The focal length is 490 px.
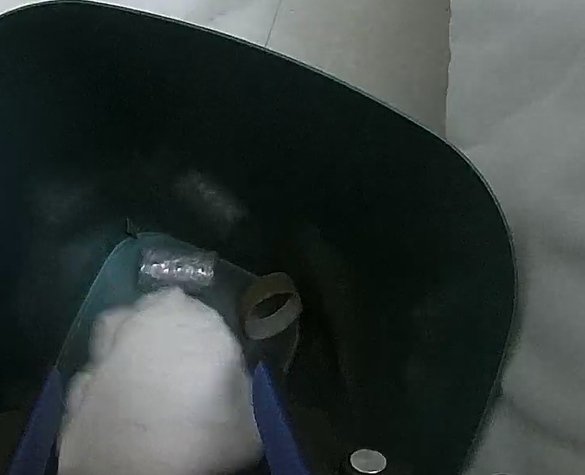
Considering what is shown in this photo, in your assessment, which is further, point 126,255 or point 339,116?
point 126,255

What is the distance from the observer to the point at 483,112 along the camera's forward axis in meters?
0.21

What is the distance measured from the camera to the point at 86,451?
0.09 m

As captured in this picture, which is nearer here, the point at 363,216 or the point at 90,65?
the point at 90,65

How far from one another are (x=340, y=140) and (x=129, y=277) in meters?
0.27

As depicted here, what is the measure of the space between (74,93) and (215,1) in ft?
1.11

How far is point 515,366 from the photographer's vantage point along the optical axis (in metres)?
0.14

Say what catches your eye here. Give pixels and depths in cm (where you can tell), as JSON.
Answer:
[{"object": "crumpled clear wrapper", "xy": [178, 267]}, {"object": "cardboard ring", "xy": [274, 314]}, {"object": "blurred white paper wad", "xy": [158, 406], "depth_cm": 9.9}]

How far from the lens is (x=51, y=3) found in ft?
0.47

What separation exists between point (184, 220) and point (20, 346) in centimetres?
15.7

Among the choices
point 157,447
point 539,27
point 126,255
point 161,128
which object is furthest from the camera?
point 126,255

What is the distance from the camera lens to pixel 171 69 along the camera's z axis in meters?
0.17

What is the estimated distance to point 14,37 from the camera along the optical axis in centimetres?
14.8

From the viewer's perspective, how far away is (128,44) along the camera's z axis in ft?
0.53

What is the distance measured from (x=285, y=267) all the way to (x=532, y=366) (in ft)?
0.85

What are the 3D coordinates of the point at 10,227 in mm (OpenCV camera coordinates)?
(-151, -6, 235)

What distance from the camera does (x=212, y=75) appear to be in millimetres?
171

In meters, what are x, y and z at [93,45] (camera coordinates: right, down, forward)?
(-0.071, -0.073, 0.163)
